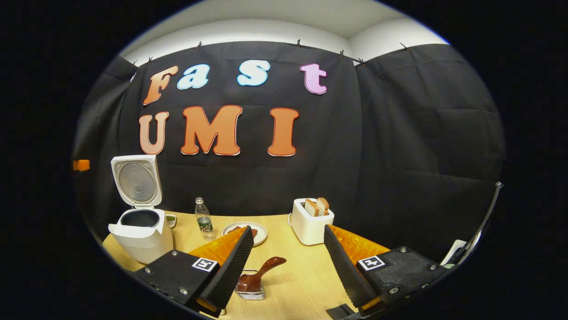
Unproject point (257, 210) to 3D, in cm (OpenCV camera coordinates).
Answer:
(-16.5, 34.9, 85.0)

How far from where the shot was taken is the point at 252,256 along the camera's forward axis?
42.0cm

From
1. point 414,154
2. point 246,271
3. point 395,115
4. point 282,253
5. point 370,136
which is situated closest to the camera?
point 246,271

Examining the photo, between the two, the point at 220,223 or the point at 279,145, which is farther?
the point at 279,145

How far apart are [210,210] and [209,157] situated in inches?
14.74

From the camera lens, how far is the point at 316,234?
46.7 cm

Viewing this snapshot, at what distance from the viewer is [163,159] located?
69.2 cm

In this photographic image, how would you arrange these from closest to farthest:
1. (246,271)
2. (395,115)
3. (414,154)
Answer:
1. (246,271)
2. (414,154)
3. (395,115)

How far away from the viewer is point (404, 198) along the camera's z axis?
0.573 m

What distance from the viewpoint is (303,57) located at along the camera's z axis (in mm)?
792

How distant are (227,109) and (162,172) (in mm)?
620

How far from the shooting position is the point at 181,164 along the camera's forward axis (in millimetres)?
723

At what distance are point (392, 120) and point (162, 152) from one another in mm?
1449

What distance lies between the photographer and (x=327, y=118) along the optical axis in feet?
2.859

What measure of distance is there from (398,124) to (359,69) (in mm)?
711

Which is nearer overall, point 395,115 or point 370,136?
point 395,115

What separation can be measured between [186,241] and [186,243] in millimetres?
16

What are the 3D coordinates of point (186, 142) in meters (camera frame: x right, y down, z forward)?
(-0.564, -0.115, 0.714)

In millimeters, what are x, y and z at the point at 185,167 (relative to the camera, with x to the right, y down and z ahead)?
(-588, 45, 730)

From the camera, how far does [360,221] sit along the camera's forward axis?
2.647 feet

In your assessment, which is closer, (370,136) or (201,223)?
(201,223)

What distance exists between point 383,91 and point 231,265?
1.171 metres

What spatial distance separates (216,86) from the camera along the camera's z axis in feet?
2.323
